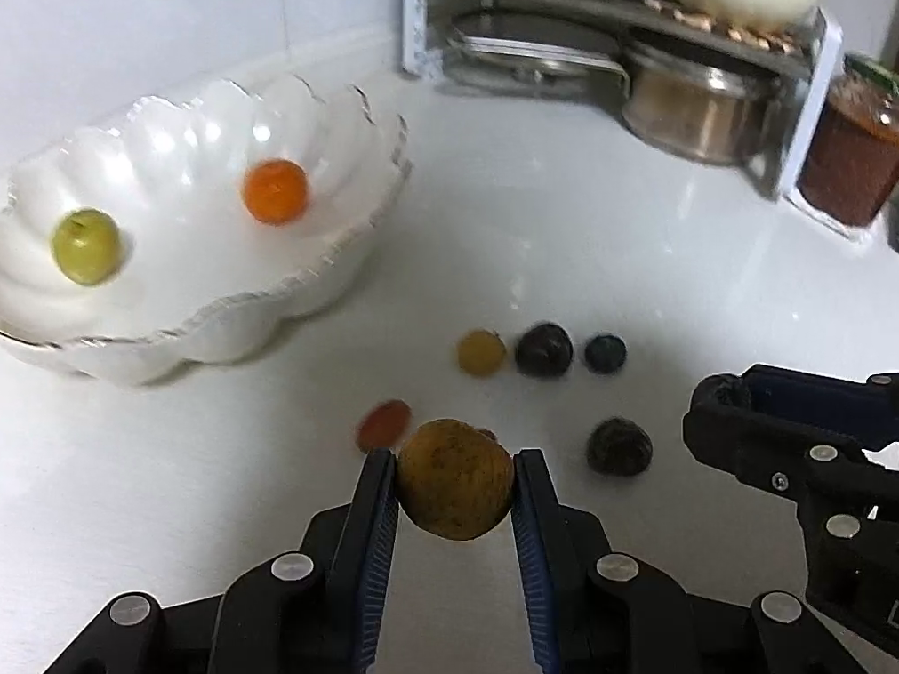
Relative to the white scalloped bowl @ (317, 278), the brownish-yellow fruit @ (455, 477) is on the right in the image.
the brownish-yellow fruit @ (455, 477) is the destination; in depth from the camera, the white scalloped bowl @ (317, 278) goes closer
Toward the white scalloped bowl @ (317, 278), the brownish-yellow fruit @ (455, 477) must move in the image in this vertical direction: up.
